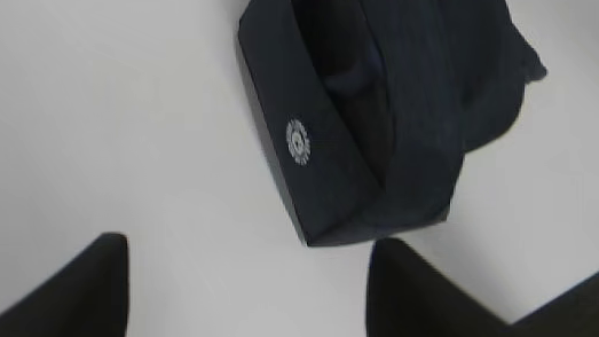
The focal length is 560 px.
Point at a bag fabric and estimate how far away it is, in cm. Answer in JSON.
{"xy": [391, 62], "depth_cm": 31.0}
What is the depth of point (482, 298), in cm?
44.1
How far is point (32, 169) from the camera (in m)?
0.463
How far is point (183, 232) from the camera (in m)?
0.448
